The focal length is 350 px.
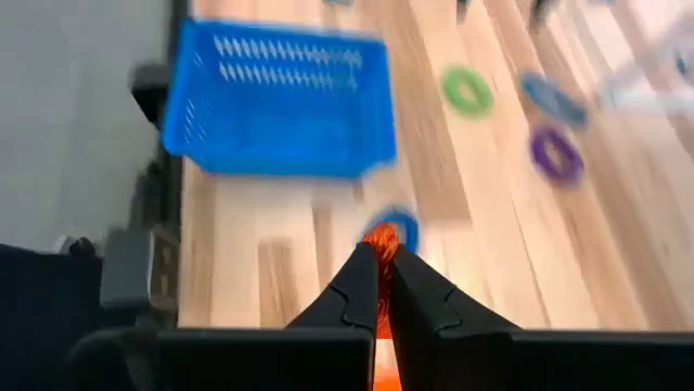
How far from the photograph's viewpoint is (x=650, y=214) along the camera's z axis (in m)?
0.331

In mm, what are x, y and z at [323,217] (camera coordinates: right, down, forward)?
(-20, 17, 281)

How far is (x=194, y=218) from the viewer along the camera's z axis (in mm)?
265

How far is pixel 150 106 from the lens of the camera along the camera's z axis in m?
0.310

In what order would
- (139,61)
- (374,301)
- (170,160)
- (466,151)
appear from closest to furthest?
(374,301) → (170,160) → (466,151) → (139,61)

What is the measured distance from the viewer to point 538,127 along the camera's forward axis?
351 mm

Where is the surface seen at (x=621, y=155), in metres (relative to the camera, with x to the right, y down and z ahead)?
(0.276, -0.041, 0.354)

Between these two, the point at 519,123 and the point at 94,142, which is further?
the point at 94,142

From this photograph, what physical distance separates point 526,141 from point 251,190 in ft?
0.860

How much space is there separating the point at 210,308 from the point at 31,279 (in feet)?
1.102

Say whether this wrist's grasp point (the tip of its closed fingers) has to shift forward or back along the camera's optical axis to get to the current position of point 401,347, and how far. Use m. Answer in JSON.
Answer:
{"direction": "back", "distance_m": 0.028}

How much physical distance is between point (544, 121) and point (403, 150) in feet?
0.520

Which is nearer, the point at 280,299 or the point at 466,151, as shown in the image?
the point at 280,299

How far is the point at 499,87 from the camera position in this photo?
0.364 m

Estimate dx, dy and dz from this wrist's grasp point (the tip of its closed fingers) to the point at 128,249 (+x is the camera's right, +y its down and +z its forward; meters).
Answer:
(-0.135, 0.011, 0.089)

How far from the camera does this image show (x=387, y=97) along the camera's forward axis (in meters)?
0.263

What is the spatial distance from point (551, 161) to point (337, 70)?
0.722ft

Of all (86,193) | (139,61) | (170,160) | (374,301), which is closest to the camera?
(374,301)

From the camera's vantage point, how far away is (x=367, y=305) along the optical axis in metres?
0.067

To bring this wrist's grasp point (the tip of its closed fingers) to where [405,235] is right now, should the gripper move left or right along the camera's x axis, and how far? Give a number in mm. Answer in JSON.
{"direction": "right", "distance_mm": 35}

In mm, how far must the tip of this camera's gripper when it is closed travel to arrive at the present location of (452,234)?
199

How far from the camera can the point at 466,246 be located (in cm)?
29.1

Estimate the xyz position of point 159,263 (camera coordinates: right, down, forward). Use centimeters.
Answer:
(-11.3, 4.0, 21.1)

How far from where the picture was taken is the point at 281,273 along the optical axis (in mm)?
260

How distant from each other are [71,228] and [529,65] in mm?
1212

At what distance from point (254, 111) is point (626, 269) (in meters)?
0.352

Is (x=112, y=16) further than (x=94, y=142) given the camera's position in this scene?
Yes
